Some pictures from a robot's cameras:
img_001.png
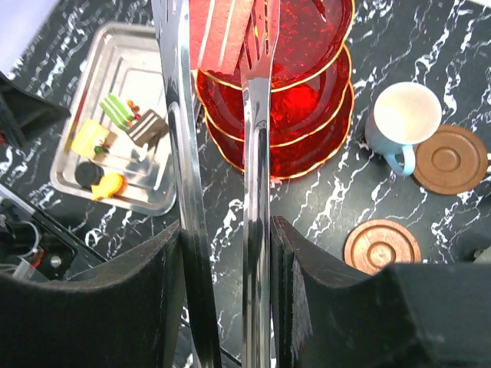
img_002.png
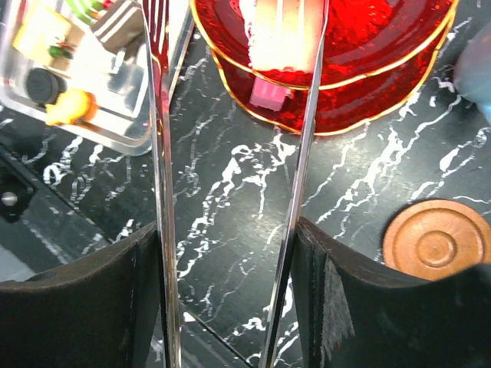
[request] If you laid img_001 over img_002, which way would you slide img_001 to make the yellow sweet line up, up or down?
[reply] Up
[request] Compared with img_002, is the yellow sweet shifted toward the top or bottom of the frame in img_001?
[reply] Bottom
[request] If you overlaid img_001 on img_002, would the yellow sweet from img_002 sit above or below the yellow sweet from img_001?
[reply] Above
